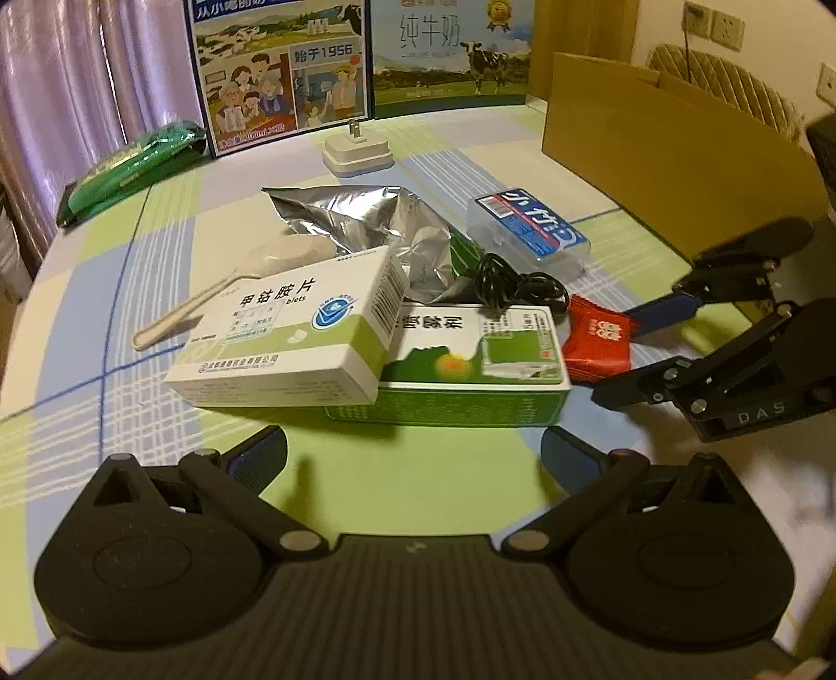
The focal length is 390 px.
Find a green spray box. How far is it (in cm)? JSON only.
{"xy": [463, 364], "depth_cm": 17.3}
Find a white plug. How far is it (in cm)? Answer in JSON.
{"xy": [349, 154], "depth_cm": 34.8}
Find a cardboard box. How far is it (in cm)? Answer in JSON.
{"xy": [306, 336], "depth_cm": 15.4}
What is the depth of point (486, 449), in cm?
17.8
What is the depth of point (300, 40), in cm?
35.7
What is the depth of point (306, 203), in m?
0.248
